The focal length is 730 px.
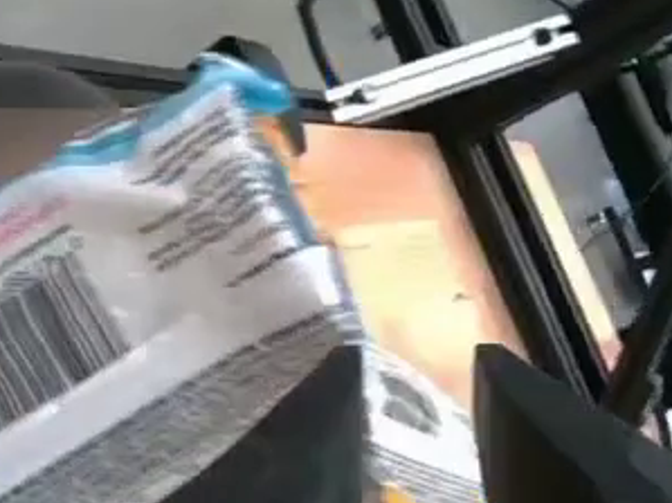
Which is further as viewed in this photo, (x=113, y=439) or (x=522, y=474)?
(x=113, y=439)

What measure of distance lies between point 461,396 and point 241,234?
0.866 feet

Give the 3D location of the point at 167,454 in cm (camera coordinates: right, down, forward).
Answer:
(-3.0, 3.7, 13.2)

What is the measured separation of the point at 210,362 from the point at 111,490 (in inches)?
1.18

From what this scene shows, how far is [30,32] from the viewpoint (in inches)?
49.64

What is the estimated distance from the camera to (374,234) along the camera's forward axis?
368mm

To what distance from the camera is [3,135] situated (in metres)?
0.229

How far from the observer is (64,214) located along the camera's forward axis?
14.2 cm

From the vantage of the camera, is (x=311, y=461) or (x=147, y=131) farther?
(x=147, y=131)

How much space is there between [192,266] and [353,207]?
234 millimetres

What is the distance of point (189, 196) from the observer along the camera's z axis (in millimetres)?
136

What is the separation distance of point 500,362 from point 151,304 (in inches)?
2.71

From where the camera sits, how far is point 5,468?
0.453ft

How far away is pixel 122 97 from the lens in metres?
0.280

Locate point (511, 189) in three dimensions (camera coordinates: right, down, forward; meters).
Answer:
(0.120, -0.043, 0.497)

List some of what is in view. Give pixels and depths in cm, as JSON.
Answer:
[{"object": "blue-white noodle packet", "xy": [28, 344], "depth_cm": 14.1}]

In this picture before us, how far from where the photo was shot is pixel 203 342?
0.132 meters

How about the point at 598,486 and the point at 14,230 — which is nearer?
the point at 598,486
